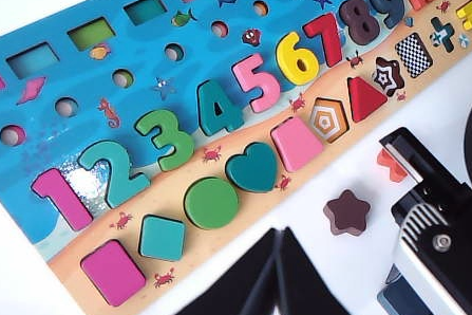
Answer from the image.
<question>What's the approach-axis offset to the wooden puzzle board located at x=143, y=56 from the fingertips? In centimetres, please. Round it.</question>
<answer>19 centimetres along the approach axis.</answer>
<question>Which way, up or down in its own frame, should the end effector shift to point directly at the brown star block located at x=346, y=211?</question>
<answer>The gripper should go down.</answer>
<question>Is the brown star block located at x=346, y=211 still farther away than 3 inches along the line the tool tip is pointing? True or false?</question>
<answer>true</answer>
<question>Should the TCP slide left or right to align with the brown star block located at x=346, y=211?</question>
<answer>Going by the photo, right.</answer>
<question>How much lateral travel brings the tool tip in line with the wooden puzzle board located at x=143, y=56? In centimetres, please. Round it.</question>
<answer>Looks like 11 centimetres to the left.</answer>
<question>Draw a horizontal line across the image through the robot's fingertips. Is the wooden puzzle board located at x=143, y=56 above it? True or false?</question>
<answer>True.</answer>
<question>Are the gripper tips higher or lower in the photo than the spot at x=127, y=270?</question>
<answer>In the photo, the gripper tips appear higher than the spot at x=127, y=270.</answer>
